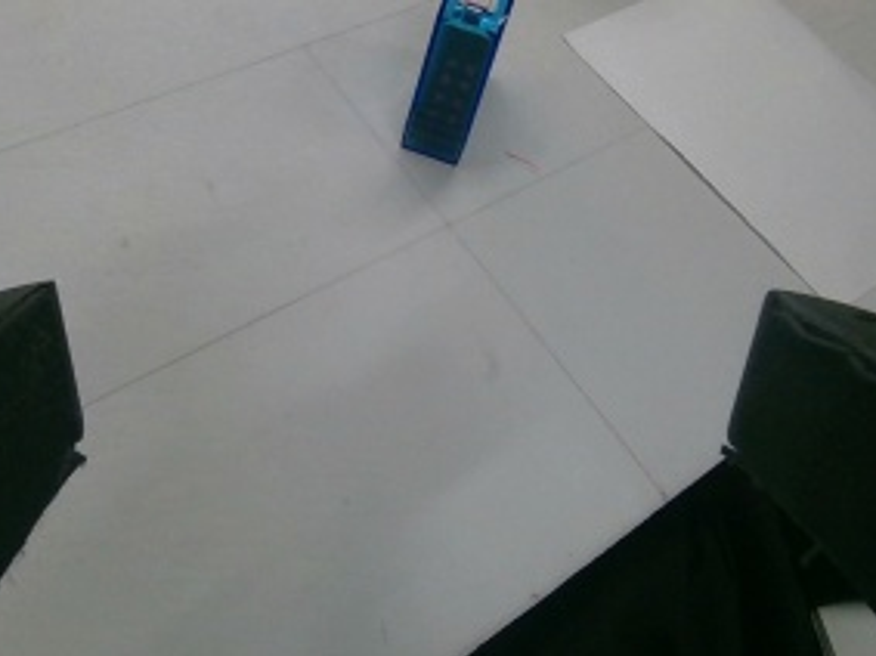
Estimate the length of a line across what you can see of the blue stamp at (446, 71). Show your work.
Physical span ≈ 1.9 cm
Edge pixels: (424, 64), (483, 83)
Span in the image = √((483 - 424)² + (83 - 64)²) = 62 px
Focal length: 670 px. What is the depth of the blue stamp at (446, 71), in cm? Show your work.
Depth = focal length × physical span / span in the image = 670 × 1.9 / 62 = 20.5 cm
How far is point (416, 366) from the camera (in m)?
0.195
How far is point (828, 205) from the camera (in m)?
0.245
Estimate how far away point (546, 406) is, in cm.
19.6
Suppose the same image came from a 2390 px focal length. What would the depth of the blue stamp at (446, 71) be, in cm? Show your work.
Depth = focal length × physical span / span in the image = 2390 × 1.9 / 62 = 73.2 cm
